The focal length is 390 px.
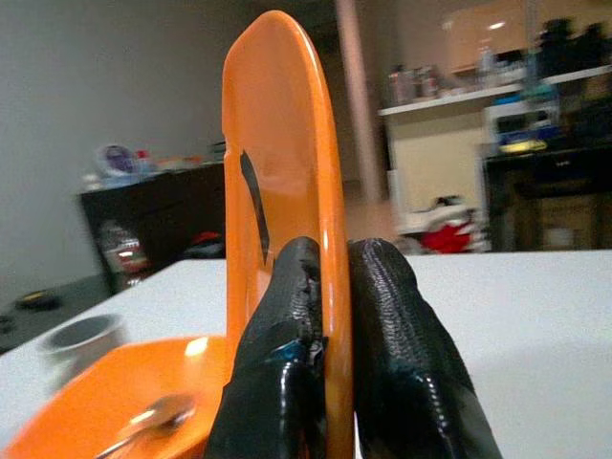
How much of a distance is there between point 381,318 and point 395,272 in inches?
0.46

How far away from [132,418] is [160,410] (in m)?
0.023

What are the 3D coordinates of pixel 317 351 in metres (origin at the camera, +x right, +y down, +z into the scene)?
(0.002, 0.020, 0.061)

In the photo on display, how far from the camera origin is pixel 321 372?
0.061 m

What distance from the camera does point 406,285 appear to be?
69 mm

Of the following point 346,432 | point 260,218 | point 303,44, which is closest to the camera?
point 346,432

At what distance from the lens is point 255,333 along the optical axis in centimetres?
6.5

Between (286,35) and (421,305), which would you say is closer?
(421,305)

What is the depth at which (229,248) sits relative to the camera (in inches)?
8.58

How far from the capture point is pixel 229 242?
8.62 inches

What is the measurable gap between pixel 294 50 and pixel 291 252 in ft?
0.213

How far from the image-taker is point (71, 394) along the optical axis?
1.017 ft

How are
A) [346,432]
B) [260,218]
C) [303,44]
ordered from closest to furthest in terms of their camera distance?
[346,432], [303,44], [260,218]

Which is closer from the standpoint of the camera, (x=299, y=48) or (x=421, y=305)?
(x=421, y=305)

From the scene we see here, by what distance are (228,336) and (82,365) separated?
0.824 feet

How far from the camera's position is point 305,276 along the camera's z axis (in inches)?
2.77

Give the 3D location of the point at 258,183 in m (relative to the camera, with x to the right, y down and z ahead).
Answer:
(-0.021, -0.019, 0.179)

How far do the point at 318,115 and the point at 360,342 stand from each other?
0.158 ft

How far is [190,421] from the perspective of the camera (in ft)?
1.038

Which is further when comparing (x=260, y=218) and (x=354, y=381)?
(x=260, y=218)

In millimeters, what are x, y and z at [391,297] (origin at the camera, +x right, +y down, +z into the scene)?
(15, 12, 66)

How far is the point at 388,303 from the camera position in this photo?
0.213 ft
